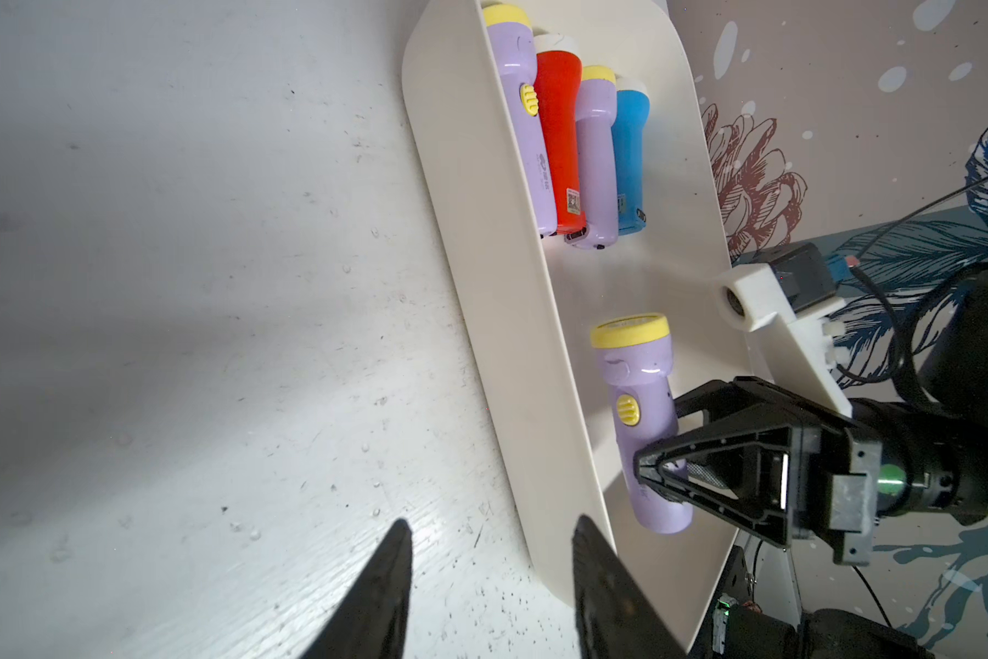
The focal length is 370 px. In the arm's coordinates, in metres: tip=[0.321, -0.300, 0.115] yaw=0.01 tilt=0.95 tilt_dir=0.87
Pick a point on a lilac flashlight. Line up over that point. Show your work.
Lilac flashlight: pixel (634, 365)
Going straight down, the gripper lands at: (342, 476)
Gap right in the image: about 0.130 m
Gap up in the image: about 0.049 m
Image right, in the arm's axes = (cos(yaw), sin(yaw)) = (cos(0.01), sin(0.01)) = (1.000, 0.010)
Image up, in the arm's axes = (-sin(yaw), cos(yaw)) = (-0.010, 1.000)
Move = gap right * image right + gap up * image up = 0.130 * (1.000, 0.010) + 0.049 * (-0.010, 1.000) = (0.130, 0.050) m
New position = tip + move = (0.321, -0.300) + (0.130, 0.050) = (0.451, -0.250) m
Length of the move = sqrt(0.130^2 + 0.050^2) = 0.139 m
Already lined up (within 0.02 m)? 0.139 >= 0.02, so no
